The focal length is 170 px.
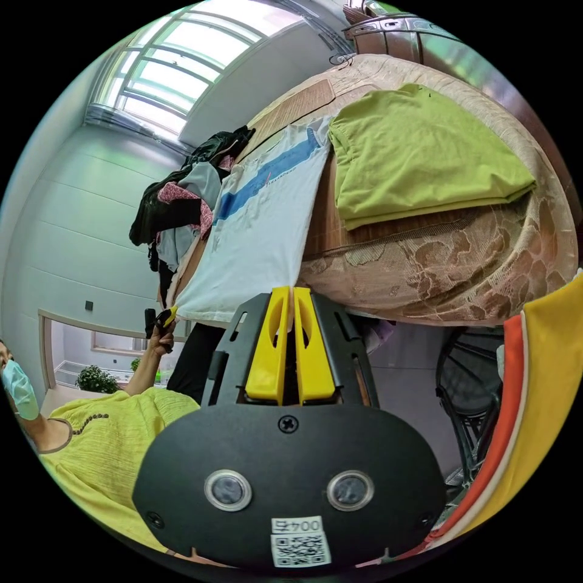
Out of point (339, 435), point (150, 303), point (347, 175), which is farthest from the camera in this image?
point (150, 303)

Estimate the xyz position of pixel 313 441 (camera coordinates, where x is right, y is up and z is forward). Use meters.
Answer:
(0.006, -0.044, 0.040)

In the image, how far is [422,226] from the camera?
0.198 m

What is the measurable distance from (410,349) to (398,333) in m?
0.098

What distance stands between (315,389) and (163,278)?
1505 mm

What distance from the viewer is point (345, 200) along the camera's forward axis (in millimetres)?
245

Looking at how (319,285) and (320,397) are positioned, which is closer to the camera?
(320,397)

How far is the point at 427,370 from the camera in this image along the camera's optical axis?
1.878ft

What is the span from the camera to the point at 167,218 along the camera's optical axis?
2.668ft

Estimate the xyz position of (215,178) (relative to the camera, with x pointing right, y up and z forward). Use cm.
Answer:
(-43.7, 67.1, 78.2)

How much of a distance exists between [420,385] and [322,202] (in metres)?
0.833

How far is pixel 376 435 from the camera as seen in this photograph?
0.130ft

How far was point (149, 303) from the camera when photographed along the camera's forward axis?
185.6 cm

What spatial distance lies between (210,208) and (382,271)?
948 millimetres

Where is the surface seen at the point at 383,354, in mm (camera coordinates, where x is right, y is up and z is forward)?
(444, -285, 727)

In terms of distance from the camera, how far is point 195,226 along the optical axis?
33.58 inches

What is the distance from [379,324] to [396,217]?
1.923 ft

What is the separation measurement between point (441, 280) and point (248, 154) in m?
1.090

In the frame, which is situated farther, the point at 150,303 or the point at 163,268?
the point at 150,303

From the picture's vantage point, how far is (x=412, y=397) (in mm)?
581

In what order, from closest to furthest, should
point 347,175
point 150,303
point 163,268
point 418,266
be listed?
point 418,266 < point 347,175 < point 163,268 < point 150,303

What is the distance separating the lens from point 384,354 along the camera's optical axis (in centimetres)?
72.5

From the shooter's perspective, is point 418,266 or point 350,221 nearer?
point 418,266
